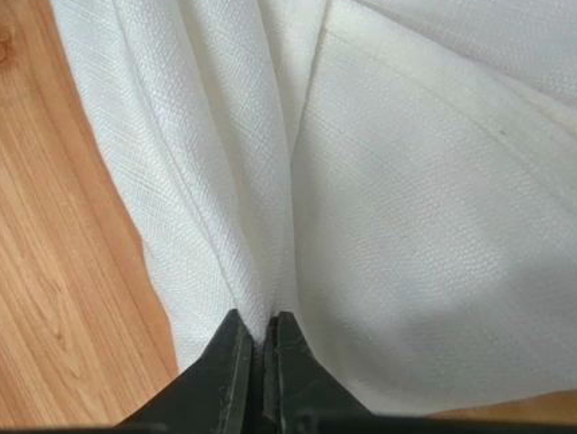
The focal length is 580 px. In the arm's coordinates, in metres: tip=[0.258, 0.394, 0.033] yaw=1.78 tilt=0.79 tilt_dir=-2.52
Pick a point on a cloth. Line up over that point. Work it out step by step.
Cloth: at (464, 144)
Where the gripper would land: (282, 304)
Offset right in the image ≈ 0.047 m
Offset up in the image ≈ 0.045 m
Image right, in the arm's axes = (cos(yaw), sin(yaw)) = (cos(1.78), sin(1.78)) = (-0.208, 0.978)
Image up, in the arm's axes = (-sin(yaw), cos(yaw)) = (-0.978, -0.208)
Move = offset right × image right + offset up × image up = 0.047 × (-0.208, 0.978) + 0.045 × (-0.978, -0.208) = (-0.054, 0.037) m
New position = tip + move = (0.258, 0.394) + (-0.054, 0.037) = (0.204, 0.431) m
Length of the move = √((-0.054)² + 0.037²) = 0.065 m
Already lined up (within 0.02 m)? 0.065 ≥ 0.02, so no
